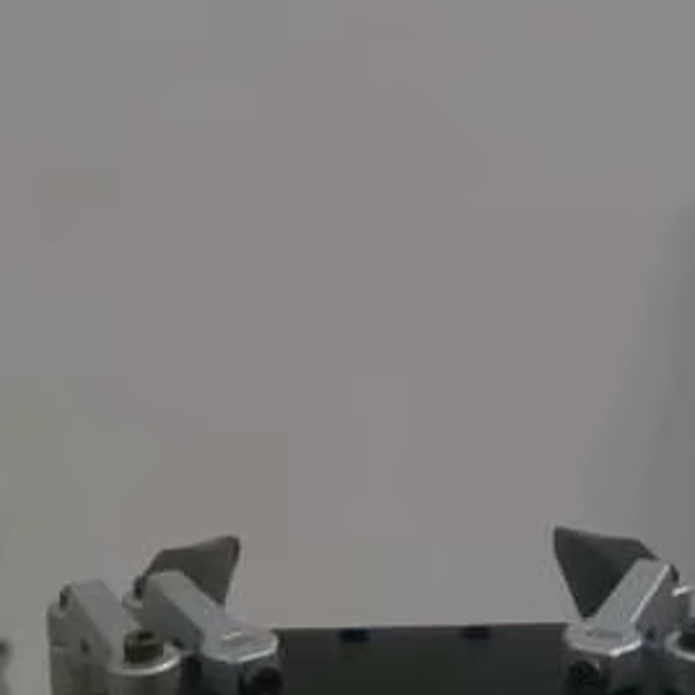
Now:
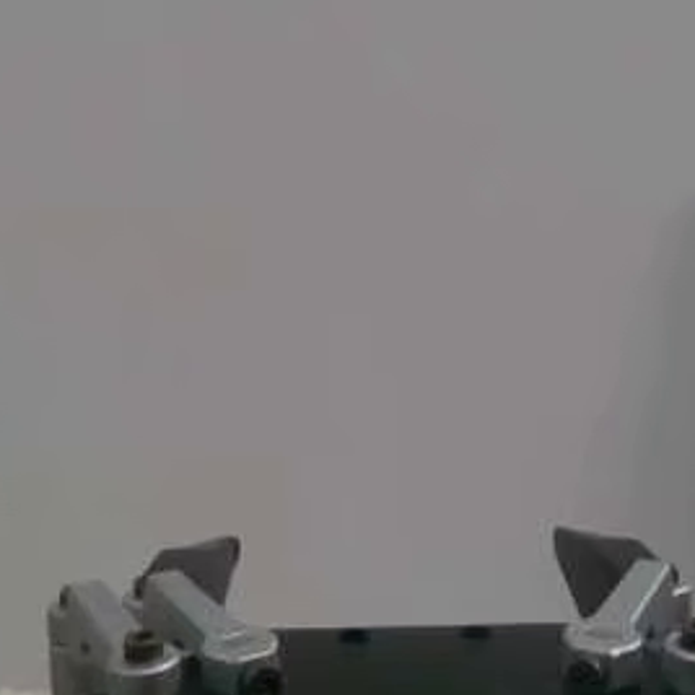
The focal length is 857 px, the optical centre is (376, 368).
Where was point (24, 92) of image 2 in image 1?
[35, 104]
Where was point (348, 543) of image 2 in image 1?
[364, 544]
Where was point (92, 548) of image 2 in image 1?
[113, 554]
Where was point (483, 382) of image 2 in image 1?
[495, 383]
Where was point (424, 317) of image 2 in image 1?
[435, 320]
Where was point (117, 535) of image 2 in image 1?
[138, 540]
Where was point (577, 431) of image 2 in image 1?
[588, 430]
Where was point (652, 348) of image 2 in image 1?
[661, 347]
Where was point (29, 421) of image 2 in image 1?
[49, 430]
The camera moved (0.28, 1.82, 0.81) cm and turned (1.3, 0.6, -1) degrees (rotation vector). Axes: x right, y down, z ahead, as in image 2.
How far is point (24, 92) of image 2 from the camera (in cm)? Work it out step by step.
In image 1: (35, 104)
Lens distortion: small
Corrected for the turn = (35, 104) rotated by (-1.3, -0.6, 1) degrees = (31, 118)
Parallax in y = 118 − 92 = 26 px
Pixels from centre = 118 − 368 = -250 px
Depth = (focal length × move down − pixels from centre × move ahead) ÷ parallax = (857 × 1.82 − (-250) × 0.81) ÷ 26 = (1559.74 − (-202.5)) ÷ 26 = 1762.24 ÷ 26 = 67.8 cm
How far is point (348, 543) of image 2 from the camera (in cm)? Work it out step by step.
In image 1: (364, 544)
Lens distortion: small
Corrected for the turn = (364, 544) rotated by (-1.3, -0.6, 1) degrees = (352, 564)
Parallax in y = 564 − 543 = 21 px
Pixels from centre = 564 − 368 = 196 px
Depth = (focal length × move down − pixels from centre × move ahead) ÷ parallax = (857 × 1.82 − 196 × 0.81) ÷ 21 = (1559.74 − 158.76) ÷ 21 = 1400.98 ÷ 21 = 66.7 cm
